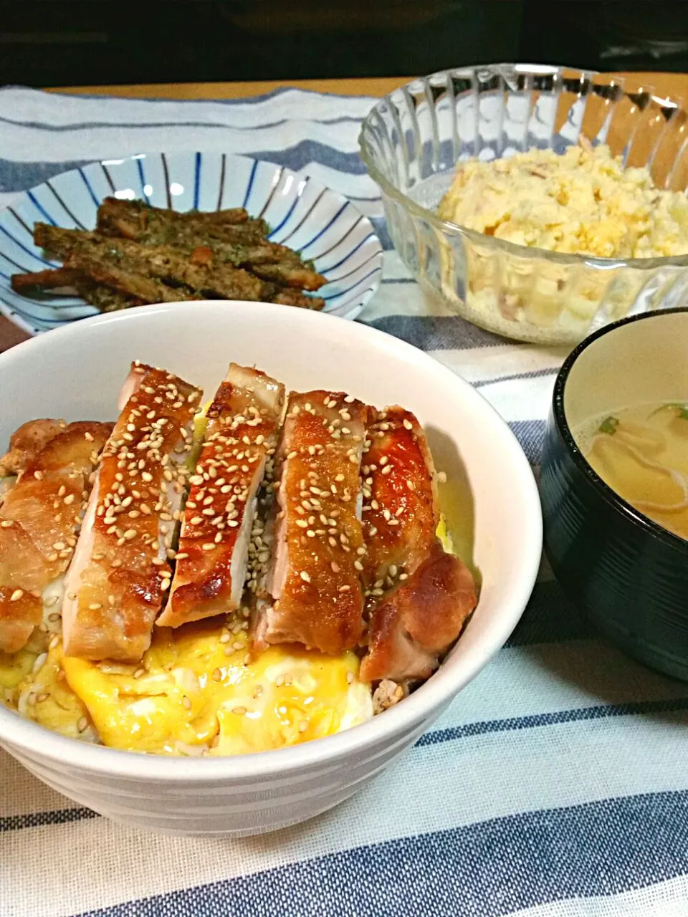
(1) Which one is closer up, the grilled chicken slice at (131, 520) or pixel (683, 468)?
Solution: The grilled chicken slice at (131, 520).
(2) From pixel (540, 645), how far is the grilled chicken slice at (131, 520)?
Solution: 0.134 meters.
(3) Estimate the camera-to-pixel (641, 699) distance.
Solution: 0.360 meters.
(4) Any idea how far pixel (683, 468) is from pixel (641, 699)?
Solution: 0.076 meters.
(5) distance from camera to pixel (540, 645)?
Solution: 0.372 meters.
